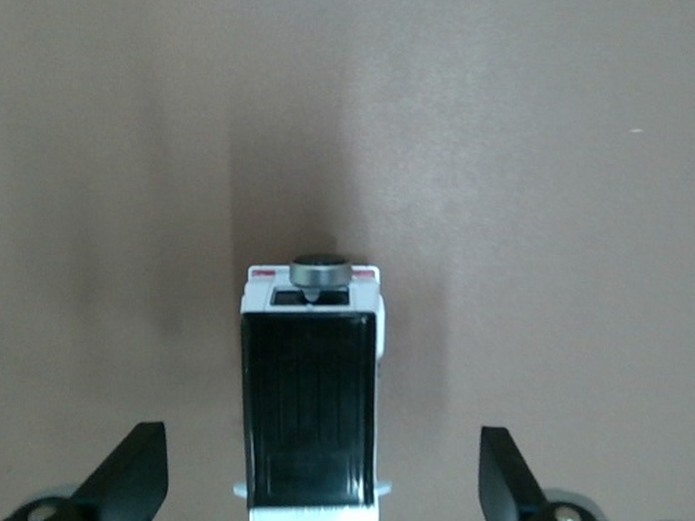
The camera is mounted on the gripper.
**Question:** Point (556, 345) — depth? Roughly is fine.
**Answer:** Around 23 cm

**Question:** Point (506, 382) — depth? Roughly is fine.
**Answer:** Around 23 cm

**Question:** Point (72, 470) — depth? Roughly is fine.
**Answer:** Around 23 cm

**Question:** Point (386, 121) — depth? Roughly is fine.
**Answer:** Around 21 cm

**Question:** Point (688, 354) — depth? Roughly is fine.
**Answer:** Around 23 cm

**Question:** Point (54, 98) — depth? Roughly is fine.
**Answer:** Around 20 cm

